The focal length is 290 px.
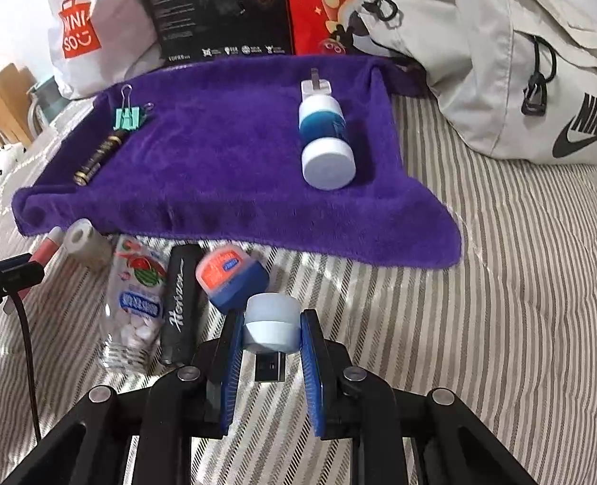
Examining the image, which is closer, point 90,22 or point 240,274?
point 240,274

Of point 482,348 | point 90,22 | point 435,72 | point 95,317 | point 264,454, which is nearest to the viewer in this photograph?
point 264,454

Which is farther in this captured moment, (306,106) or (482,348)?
(306,106)

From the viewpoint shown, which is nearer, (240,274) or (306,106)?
(240,274)

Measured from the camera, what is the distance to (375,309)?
159 millimetres

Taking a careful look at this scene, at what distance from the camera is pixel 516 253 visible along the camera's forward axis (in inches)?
6.71

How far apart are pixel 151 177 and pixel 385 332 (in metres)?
0.218

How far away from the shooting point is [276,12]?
0.282 m

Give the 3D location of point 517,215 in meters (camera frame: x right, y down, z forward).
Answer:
(0.178, -0.022, 0.188)

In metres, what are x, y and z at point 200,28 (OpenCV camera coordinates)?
(-0.129, -0.300, 0.311)

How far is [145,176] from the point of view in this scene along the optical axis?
22.8cm

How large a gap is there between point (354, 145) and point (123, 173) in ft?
0.690

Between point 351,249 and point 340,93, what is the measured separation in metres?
0.186

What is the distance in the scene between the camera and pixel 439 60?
18.7 centimetres

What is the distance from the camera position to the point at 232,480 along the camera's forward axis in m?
0.111

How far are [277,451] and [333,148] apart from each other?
0.582 feet

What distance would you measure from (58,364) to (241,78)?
0.324 metres

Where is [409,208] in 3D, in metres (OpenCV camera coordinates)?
(0.061, -0.019, 0.151)

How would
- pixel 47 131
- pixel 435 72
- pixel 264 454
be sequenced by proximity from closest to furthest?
pixel 264 454
pixel 435 72
pixel 47 131

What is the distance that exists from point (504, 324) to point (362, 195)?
0.130 metres

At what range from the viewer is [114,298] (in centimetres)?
13.4

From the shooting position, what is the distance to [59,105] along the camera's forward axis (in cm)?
39.7

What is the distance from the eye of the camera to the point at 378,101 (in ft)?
0.712
